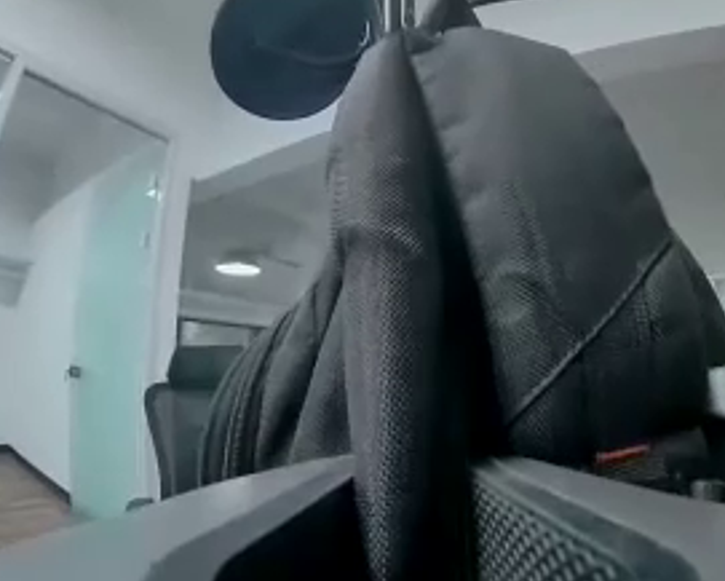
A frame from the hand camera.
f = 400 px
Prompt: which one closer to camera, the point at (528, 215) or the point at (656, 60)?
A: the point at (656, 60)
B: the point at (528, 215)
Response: B

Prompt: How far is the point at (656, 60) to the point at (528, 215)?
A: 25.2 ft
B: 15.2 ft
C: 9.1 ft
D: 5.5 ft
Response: D

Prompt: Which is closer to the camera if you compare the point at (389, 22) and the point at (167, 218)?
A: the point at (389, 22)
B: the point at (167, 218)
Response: A

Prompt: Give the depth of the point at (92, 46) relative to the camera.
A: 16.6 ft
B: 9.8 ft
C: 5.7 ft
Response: C

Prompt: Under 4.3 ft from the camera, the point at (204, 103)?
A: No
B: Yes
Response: A

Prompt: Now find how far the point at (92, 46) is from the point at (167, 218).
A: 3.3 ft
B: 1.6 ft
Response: A

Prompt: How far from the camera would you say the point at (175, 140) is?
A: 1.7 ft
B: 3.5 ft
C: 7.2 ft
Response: C

